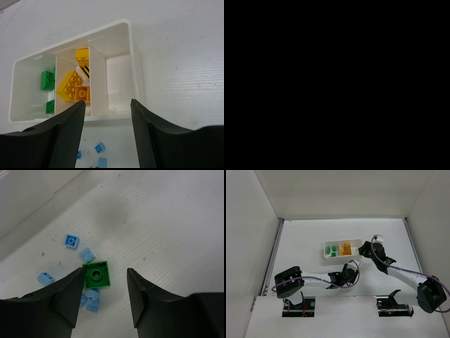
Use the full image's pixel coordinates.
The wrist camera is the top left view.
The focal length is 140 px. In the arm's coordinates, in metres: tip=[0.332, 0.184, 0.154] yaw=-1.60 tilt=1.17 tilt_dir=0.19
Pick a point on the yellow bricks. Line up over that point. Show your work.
Yellow bricks: pixel (71, 87)
Going straight down, the gripper lands at: (141, 109)
Gap right in the image ≈ -0.131 m
Gap up in the image ≈ 0.048 m
Image right, in the arm's axes = (cos(yaw), sin(yaw)) = (cos(-1.60), sin(-1.60)) = (-0.029, -1.000)
Image up, in the arm's axes = (-sin(yaw), cos(yaw)) = (1.000, -0.029)
Move = gap right × image right + gap up × image up = -0.131 × (-0.029, -1.000) + 0.048 × (1.000, -0.029) = (0.052, 0.130) m
Target = tip + move = (0.332, 0.184) + (0.052, 0.130) = (0.384, 0.314) m
Length of the move = √(0.052² + 0.130²) = 0.140 m
Already lined up (within 0.02 m)? 0.140 ≥ 0.02, so no
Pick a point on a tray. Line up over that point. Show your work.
Tray: pixel (134, 52)
Going straight down, the gripper lands at: (141, 109)
Gap right in the image ≈ 0.019 m (measured parallel to the ground, though from here the point appears left of the landing spot)
Gap up in the image ≈ 0.076 m
Image right, in the arm's axes = (cos(yaw), sin(yaw)) = (cos(-1.60), sin(-1.60)) = (-0.029, -1.000)
Image up, in the arm's axes = (-sin(yaw), cos(yaw)) = (1.000, -0.029)
Move = gap right × image right + gap up × image up = 0.019 × (-0.029, -1.000) + 0.076 × (1.000, -0.029) = (0.075, -0.021) m
Target = tip + move = (0.332, 0.184) + (0.075, -0.021) = (0.407, 0.163) m
Length of the move = √(0.075² + (-0.021)²) = 0.078 m
Already lined up (within 0.02 m)? 0.078 ≥ 0.02, so no
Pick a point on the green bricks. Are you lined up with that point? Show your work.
Green bricks: pixel (47, 79)
Going straight down, the gripper lands at: (141, 109)
Gap right in the image ≈ -0.224 m
Gap up in the image ≈ 0.079 m
Image right, in the arm's axes = (cos(yaw), sin(yaw)) = (cos(-1.60), sin(-1.60)) = (-0.029, -1.000)
Image up, in the arm's axes = (-sin(yaw), cos(yaw)) = (1.000, -0.029)
Move = gap right × image right + gap up × image up = -0.224 × (-0.029, -1.000) + 0.079 × (1.000, -0.029) = (0.085, 0.222) m
Target = tip + move = (0.332, 0.184) + (0.085, 0.222) = (0.417, 0.406) m
Length of the move = √(0.085² + 0.222²) = 0.238 m
Lined up (within 0.02 m)? 0.238 ≥ 0.02, so no
